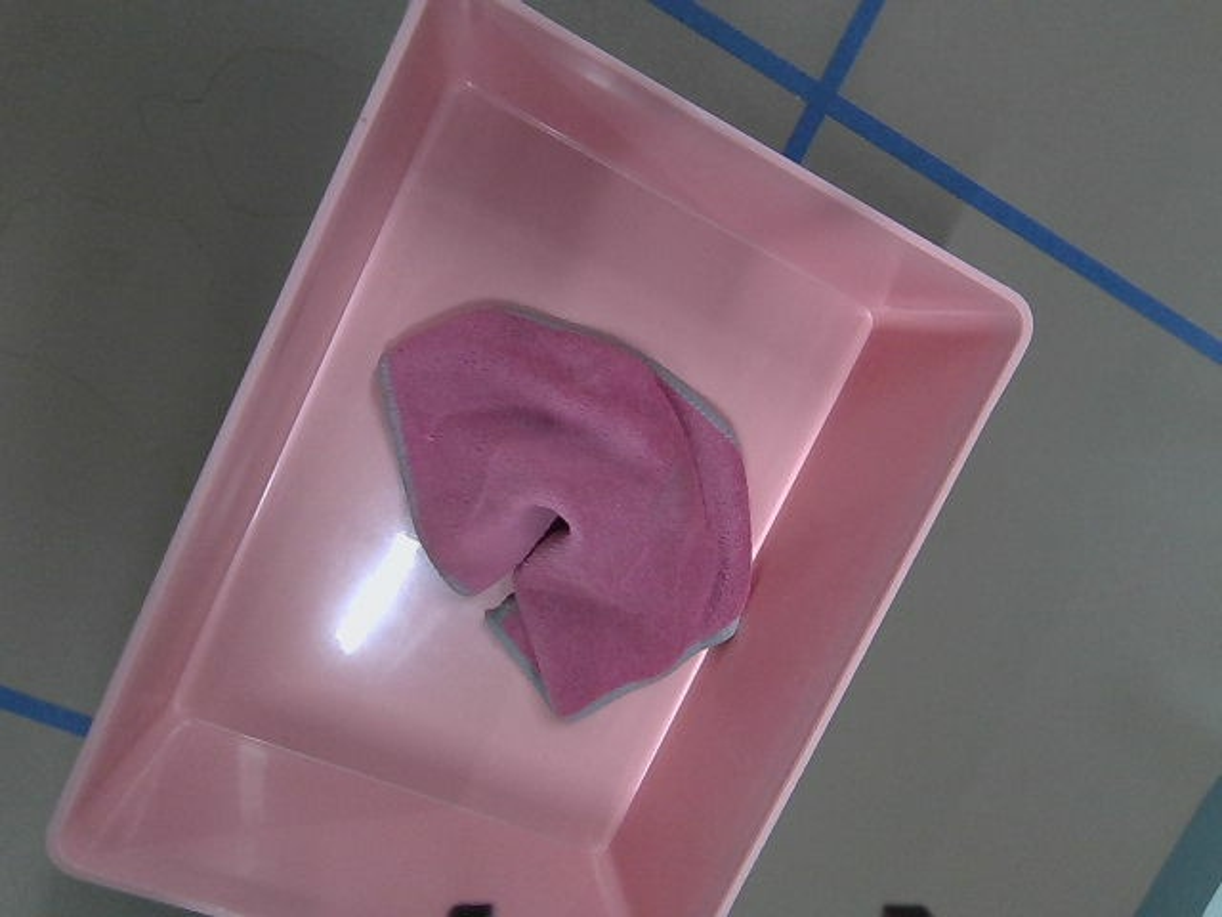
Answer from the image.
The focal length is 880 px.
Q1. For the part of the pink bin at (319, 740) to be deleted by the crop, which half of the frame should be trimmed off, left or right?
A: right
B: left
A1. B

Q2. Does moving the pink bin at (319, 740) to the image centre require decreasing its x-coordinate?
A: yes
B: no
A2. B

